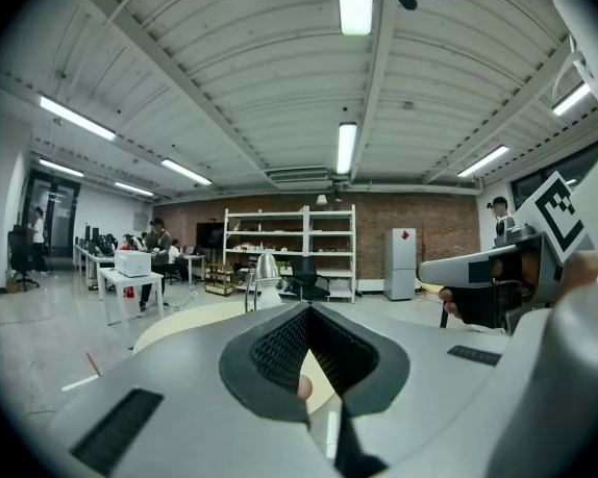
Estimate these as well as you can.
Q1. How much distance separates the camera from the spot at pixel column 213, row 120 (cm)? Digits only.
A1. 147.7

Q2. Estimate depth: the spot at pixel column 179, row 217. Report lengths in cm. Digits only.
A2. 457.3

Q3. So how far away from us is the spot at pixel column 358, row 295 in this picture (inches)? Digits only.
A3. 128.6

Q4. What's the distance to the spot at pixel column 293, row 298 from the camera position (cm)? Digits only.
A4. 315.9

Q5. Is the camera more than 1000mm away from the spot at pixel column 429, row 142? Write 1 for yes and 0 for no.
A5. 1

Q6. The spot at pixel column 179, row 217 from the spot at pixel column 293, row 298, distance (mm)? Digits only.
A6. 4554

